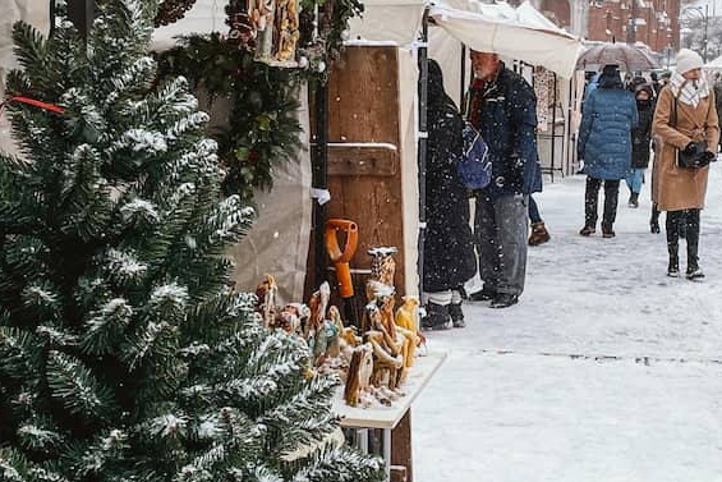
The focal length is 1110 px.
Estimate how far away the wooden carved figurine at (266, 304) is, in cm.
364.1
